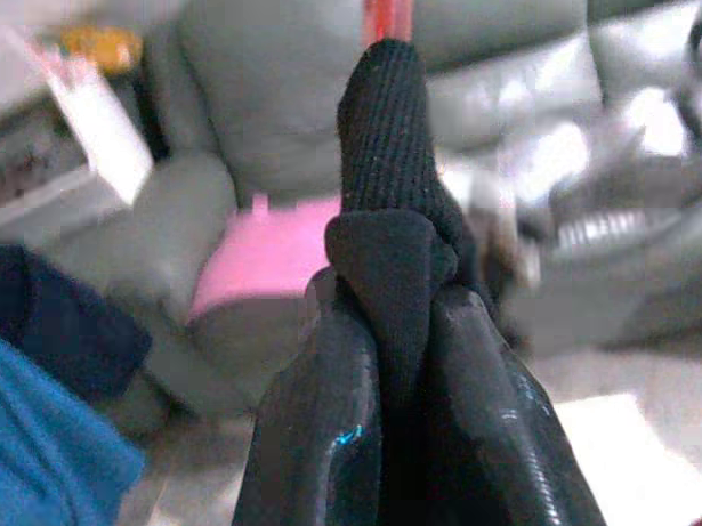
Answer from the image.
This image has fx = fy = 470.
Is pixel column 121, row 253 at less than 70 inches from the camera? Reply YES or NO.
YES
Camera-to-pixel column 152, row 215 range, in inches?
39.1 inches
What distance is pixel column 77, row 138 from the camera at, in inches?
39.7 inches
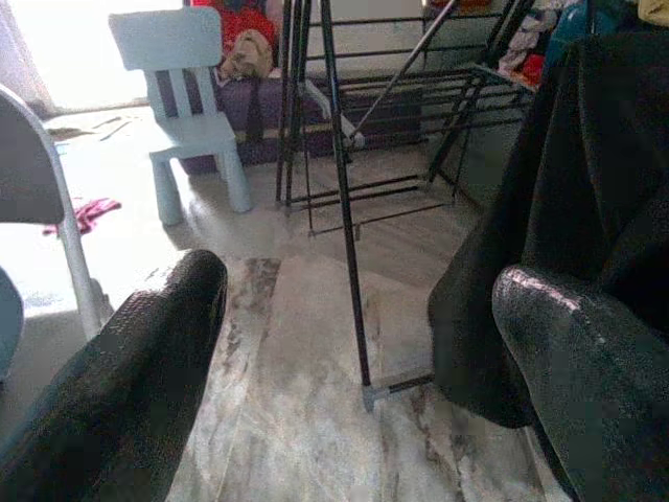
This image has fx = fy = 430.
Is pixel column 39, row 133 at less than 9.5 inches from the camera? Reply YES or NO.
NO
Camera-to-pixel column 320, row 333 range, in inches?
41.6 inches
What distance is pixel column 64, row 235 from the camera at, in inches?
19.6 inches
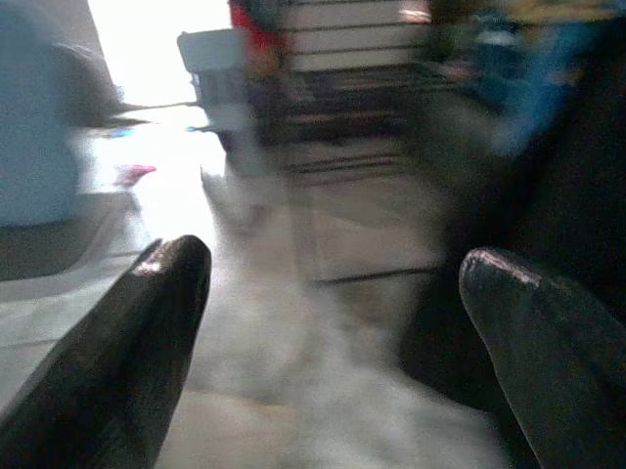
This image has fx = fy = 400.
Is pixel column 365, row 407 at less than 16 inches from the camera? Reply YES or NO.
NO
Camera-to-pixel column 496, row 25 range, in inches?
43.8 inches
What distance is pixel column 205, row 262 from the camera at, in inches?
3.6 inches
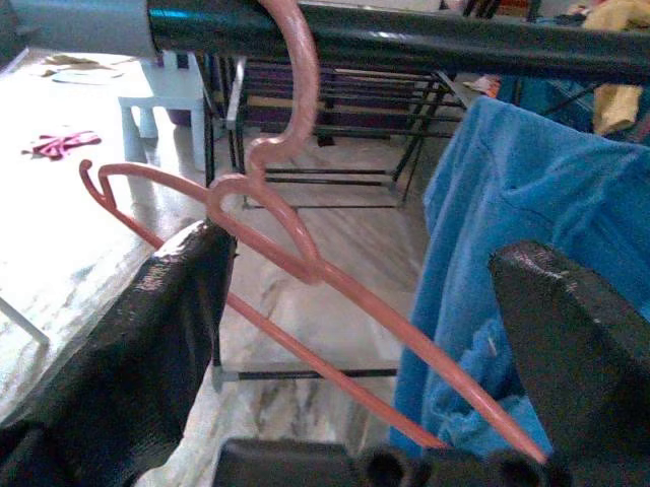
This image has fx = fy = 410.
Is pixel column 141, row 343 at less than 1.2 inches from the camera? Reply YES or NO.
NO
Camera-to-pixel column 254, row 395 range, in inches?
34.8 inches
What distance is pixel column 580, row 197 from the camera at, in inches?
9.8 inches
